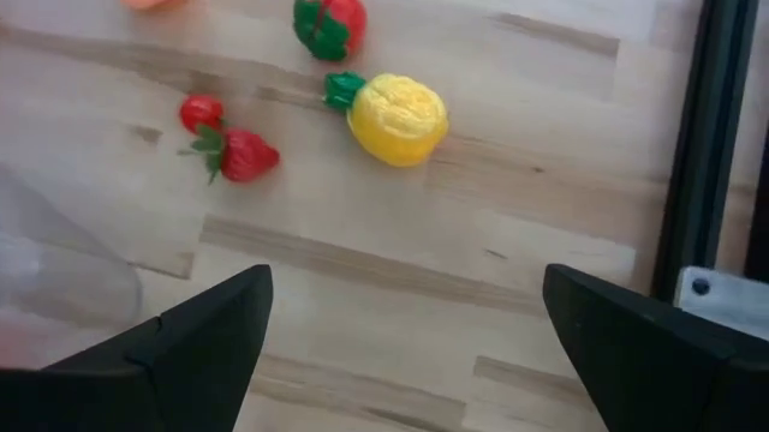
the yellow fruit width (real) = 0.051 metres
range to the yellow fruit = 0.207 metres
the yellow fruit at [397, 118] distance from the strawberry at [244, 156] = 0.090 metres
